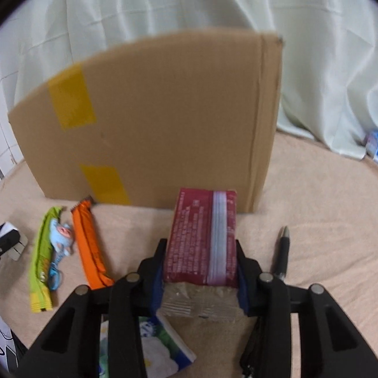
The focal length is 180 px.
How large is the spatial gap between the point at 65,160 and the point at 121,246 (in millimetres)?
118

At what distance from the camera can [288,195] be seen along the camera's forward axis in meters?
0.191

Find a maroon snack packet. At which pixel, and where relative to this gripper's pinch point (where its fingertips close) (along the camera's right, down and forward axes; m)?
[202, 235], offset (-0.001, -0.016, -0.028)

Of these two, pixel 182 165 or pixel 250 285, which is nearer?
pixel 250 285

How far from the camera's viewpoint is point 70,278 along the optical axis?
5.34 inches

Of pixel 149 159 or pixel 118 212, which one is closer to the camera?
pixel 149 159

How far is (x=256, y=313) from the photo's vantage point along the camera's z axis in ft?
0.194

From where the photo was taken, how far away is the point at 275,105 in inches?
4.01

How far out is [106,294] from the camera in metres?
0.067

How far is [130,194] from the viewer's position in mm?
188

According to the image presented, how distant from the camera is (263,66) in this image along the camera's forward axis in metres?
0.083

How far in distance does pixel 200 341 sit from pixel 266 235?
0.112 metres

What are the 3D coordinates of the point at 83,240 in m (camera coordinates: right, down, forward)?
(-0.103, 0.048, 0.146)

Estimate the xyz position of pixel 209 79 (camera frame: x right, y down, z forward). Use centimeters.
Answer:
(1.2, -6.9, 9.6)

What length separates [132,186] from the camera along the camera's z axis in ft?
0.583

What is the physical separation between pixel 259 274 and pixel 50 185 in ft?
0.935

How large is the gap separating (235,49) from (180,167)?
0.333ft
